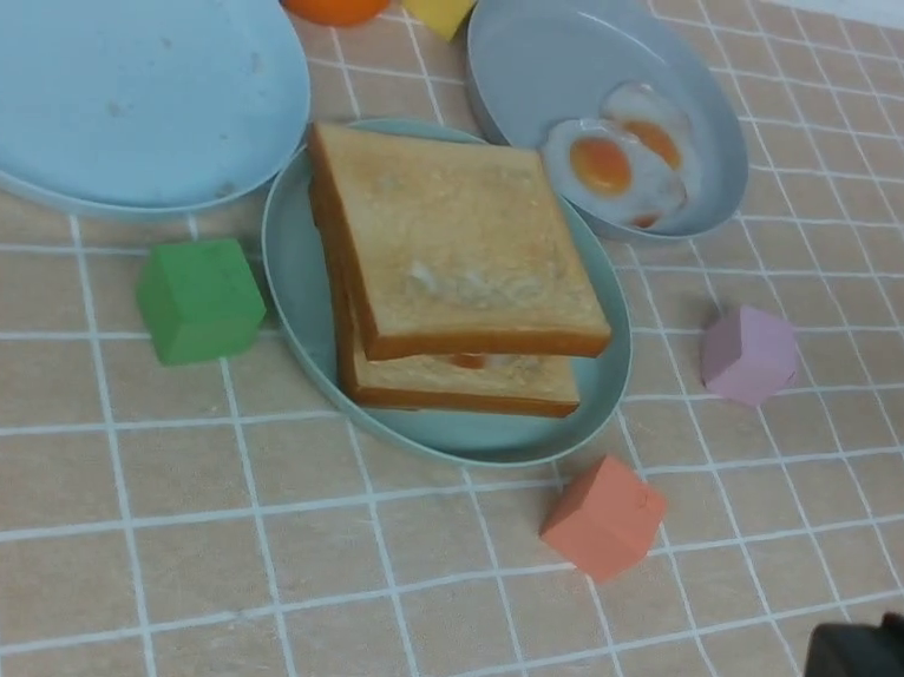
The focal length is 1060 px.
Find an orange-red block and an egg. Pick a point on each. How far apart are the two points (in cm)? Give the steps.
Orange-red block: at (606, 517), depth ≈ 45.0 cm
Egg: at (606, 172), depth ≈ 58.3 cm
Offset across the image ≈ 18.0 cm
Depth offset = 58.3 - 45.0 = 13.3 cm
Straight-line distance = sqrt(offset across the image^2 + depth offset^2) = sqrt(18.0^2 + 13.3^2) = 22.4 cm
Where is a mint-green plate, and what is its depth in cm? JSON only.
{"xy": [470, 438], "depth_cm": 47.6}
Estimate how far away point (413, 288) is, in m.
0.442
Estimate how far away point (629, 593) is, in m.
0.479
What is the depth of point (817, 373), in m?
0.610
